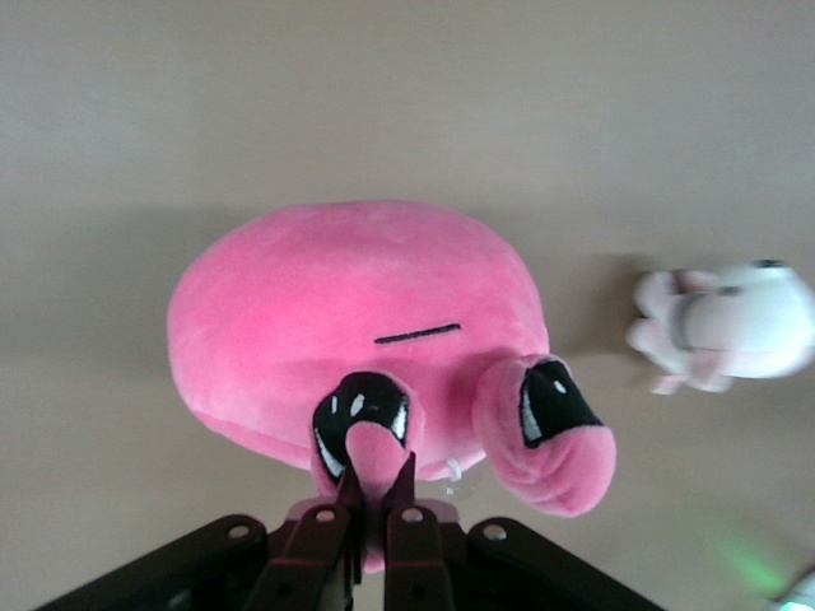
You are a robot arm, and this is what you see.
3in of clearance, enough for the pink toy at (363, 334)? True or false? false
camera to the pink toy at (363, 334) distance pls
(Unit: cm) 19cm
